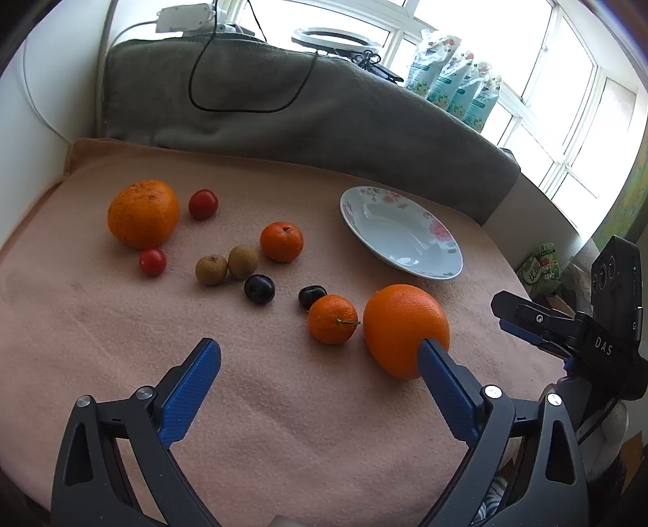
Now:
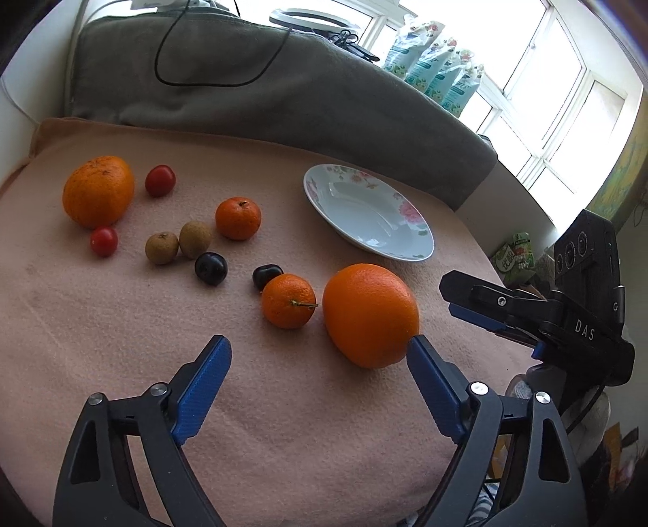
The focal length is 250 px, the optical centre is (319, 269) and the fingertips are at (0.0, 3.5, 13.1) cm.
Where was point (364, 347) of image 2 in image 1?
[400, 361]
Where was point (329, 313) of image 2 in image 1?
[369, 330]
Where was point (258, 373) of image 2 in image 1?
[306, 384]
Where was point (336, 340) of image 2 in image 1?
[375, 354]
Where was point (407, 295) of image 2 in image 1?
[439, 312]
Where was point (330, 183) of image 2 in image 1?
[364, 205]
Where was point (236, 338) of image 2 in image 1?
[285, 353]
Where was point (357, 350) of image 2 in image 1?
[394, 363]
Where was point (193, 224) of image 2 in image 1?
[242, 248]
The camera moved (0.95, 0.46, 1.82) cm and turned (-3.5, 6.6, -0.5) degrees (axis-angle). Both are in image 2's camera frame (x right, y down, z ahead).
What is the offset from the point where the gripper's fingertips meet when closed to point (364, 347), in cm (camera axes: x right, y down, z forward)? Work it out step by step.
Match in image 1: (400, 361)
Lens distortion: small
Corrected for the turn = (400, 361) rotated by (3.5, -6.6, 0.5) degrees = (367, 342)
Shift in y = 342 - 347 = -5 px, too small to triangulate
Estimated depth ≈ 14.8 cm
Right of the camera ≈ 2.8 cm
Down from the camera ≈ 4.9 cm
From the fingertips = (right, down, depth) - fingertips = (2.8, 4.9, 14.8) - (0.0, 3.5, 13.1) = (2.8, 1.4, 1.7) cm
If I closed now, would that point be between the fingertips? maybe
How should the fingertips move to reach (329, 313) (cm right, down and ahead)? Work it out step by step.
Match in image 1: (369, 330)
Lens distortion: too large to triangulate
Estimated depth ≈ 16.8 cm
Right of the camera = (x - centre x) × depth / focal length = (329 - 319) × 16.8 / 250 = 0.7 cm
Down from the camera = (y - centre y) × depth / focal length = (313 - 269) × 16.8 / 250 = 3.0 cm
From the fingertips = (right, down, depth) - fingertips = (0.7, 3.0, 16.8) - (0.0, 3.5, 13.1) = (0.7, -0.5, 3.7) cm
If I closed now, would that point be between the fingertips? no
